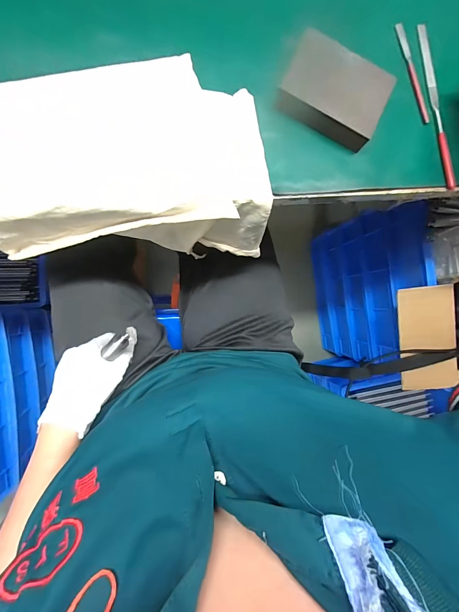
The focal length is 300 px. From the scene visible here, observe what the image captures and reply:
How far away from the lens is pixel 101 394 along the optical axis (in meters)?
0.358

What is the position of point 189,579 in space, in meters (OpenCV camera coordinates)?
(-0.018, 0.124, 0.136)

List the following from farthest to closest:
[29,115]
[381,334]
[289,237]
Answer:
1. [289,237]
2. [381,334]
3. [29,115]

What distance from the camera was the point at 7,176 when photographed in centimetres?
26.4

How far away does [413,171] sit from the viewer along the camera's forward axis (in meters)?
0.314

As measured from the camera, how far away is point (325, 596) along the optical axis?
0.446 feet

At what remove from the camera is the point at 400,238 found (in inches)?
25.20

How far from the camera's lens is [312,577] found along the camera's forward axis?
0.460 ft

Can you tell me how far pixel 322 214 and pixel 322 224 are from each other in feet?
0.118

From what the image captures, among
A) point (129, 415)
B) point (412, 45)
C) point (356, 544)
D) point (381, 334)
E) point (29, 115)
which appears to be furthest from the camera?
point (381, 334)

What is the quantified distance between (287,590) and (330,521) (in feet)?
0.124

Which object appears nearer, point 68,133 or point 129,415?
point 129,415

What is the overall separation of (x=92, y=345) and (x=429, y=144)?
438mm

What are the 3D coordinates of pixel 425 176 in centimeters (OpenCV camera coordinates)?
(20.5, -13.6, 31.6)

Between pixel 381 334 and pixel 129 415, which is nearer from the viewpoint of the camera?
pixel 129 415

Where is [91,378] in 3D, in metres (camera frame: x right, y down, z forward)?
(-0.164, 0.087, 0.358)

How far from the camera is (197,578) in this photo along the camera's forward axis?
13.9 centimetres

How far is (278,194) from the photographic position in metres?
0.294

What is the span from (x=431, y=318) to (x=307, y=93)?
0.435 meters

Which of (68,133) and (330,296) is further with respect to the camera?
(330,296)

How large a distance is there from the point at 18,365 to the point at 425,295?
2.859ft

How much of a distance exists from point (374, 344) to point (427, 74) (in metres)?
0.589

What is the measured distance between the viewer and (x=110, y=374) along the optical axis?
0.364m
